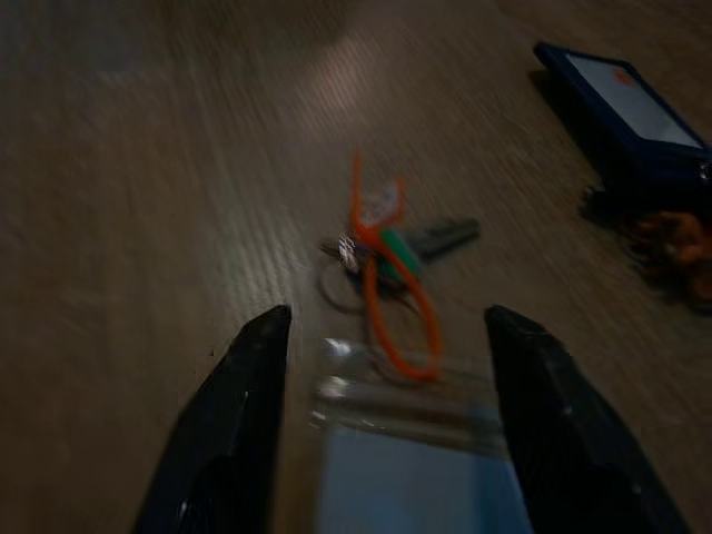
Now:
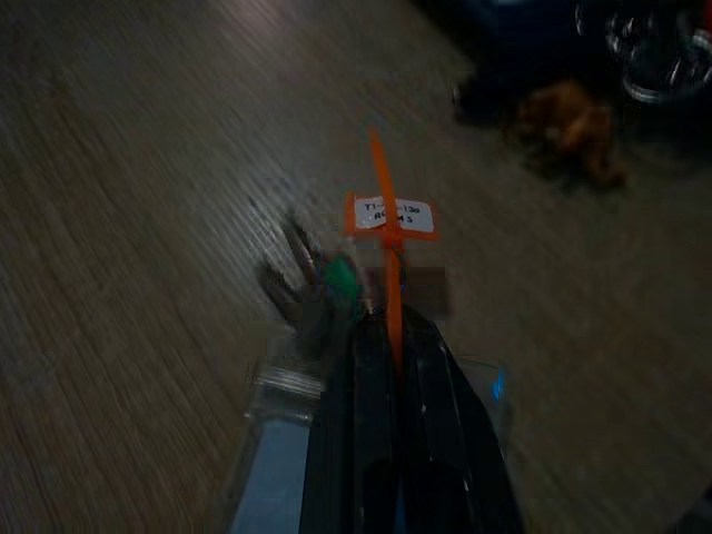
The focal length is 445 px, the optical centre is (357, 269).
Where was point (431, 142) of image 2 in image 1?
[556, 222]
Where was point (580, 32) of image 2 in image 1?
[705, 182]
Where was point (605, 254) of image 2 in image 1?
[697, 365]
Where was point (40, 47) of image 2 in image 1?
[245, 33]
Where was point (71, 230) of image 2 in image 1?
[233, 173]
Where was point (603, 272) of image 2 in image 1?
[694, 379]
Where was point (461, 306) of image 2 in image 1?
hidden
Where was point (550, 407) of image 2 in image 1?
hidden
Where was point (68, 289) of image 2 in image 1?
[217, 217]
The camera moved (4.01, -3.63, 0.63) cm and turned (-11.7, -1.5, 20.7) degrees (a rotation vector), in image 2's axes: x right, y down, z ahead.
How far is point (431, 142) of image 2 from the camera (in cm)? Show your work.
Match in image 1: (556, 222)
Lens distortion: small
Corrected for the turn = (556, 222) rotated by (11.7, 1.5, -20.7) degrees = (534, 51)
Disparity in x = 534 - 431 = 103 px
Pixels from centre = 534 - 357 = 177 px
Depth = (focal length * move right - pixels from centre * move ahead) / disparity = (445 * 4.01 - 177 * 0.63) / 103 = (1784.45 - 111.51) / 103 = 1672.94 / 103 = 16.2 cm
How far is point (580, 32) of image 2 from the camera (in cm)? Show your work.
Match in image 1: (705, 182)
Lens distortion: small
Corrected for the turn = (705, 182) rotated by (11.7, 1.5, -20.7) degrees = (682, -57)
Disparity in x = 682 - 580 = 102 px
Pixels from centre = 682 - 357 = 325 px
Depth = (focal length * move right - pixels from centre * move ahead) / disparity = (445 * 4.01 - 325 * 0.63) / 102 = (1784.45 - 204.75) / 102 = 1579.7 / 102 = 15.5 cm
